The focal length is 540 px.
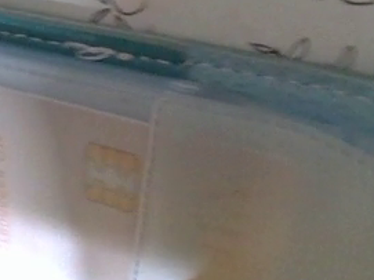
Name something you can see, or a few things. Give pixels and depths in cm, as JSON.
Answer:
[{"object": "credit card", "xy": [56, 180], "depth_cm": 9.5}]

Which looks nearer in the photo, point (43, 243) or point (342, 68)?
point (342, 68)

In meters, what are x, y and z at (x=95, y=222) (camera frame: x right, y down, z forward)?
(-0.016, 0.015, 0.096)

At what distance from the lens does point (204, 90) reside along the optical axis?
3.17 inches

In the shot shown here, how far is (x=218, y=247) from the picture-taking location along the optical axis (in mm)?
91

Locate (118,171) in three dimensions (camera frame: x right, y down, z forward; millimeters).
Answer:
(-12, 5, 90)

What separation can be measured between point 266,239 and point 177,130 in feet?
0.072

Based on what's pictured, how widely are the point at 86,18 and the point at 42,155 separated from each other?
0.026m

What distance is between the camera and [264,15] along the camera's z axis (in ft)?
0.245

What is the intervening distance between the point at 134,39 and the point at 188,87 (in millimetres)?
11

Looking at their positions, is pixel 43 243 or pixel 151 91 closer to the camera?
pixel 151 91

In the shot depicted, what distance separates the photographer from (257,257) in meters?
0.089

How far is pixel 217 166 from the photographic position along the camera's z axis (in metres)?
0.084

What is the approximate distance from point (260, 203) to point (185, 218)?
0.042 ft

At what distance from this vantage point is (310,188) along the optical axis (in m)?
0.081

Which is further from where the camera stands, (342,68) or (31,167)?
(31,167)

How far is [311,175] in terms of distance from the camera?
8.1 centimetres

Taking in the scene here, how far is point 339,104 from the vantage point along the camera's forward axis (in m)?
0.077
